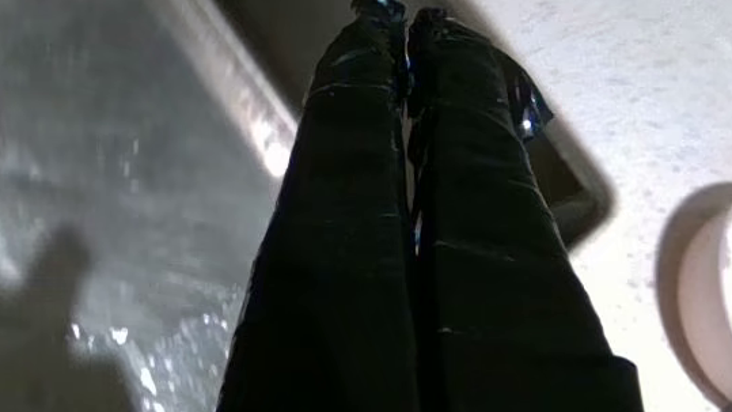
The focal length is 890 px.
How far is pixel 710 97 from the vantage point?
1.497 ft

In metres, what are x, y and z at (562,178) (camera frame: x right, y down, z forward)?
(0.094, -0.014, 0.433)

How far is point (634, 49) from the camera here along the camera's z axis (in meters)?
0.444

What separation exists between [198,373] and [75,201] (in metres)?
0.128

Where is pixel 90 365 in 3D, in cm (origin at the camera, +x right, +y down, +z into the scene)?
(-16.2, 9.2, 52.2)

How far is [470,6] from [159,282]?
10.28 inches

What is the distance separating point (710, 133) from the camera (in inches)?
17.68

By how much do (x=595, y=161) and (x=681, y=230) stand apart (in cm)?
5.3

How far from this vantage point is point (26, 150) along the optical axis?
0.527m

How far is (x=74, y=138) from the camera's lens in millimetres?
540

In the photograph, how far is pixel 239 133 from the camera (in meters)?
0.585

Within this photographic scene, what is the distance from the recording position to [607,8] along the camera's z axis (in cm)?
44.5

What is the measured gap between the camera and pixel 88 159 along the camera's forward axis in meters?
0.542

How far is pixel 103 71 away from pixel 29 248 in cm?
12.1

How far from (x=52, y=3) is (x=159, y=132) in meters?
0.108

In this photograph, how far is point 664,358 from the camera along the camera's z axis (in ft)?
1.329

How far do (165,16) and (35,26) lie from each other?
84 millimetres

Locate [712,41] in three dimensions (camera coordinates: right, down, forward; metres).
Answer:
(0.181, -0.087, 0.467)
